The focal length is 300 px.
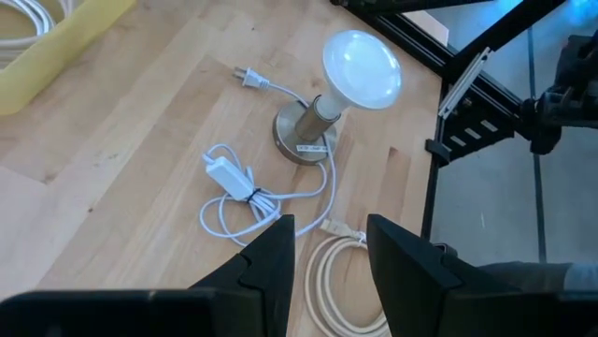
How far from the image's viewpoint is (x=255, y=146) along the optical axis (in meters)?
0.415

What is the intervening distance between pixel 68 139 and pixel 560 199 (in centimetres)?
292.4

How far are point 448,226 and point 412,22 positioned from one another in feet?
4.341

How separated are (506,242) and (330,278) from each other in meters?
1.905

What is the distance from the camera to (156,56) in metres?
0.401

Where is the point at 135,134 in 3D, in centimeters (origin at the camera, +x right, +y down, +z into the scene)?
(-19.5, -4.4, 35.4)

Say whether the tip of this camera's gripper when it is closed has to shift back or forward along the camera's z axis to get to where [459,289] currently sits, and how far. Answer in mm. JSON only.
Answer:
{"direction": "back", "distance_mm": 52}

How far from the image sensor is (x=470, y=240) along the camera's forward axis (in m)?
1.706

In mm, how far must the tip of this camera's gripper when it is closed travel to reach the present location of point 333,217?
323

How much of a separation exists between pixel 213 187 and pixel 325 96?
176mm

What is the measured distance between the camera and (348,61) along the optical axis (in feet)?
1.003

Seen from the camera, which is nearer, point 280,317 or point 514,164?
point 280,317

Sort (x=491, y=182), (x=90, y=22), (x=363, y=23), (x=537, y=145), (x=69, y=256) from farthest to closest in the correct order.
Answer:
(x=491, y=182) > (x=537, y=145) > (x=363, y=23) > (x=90, y=22) > (x=69, y=256)

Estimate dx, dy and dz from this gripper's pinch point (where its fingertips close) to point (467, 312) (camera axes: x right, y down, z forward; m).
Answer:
(0.019, 0.005, -0.058)

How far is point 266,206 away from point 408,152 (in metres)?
0.300

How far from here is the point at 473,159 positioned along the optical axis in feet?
6.509

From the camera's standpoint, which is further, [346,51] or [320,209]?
[320,209]

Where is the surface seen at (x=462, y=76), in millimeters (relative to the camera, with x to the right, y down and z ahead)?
(326, -193, 606)

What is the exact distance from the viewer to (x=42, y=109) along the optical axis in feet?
1.058

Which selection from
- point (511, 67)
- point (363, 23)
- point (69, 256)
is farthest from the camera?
point (511, 67)

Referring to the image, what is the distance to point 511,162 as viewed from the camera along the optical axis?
85.05 inches

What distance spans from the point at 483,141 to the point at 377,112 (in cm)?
38.9

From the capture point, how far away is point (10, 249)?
10.75 inches

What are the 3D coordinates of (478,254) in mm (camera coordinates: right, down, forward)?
(1003, 464, 1696)

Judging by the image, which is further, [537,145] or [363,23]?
[537,145]

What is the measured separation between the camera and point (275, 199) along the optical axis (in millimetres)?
382

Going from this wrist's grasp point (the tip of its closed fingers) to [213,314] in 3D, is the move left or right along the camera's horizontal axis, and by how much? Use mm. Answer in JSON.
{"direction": "left", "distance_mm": 21}
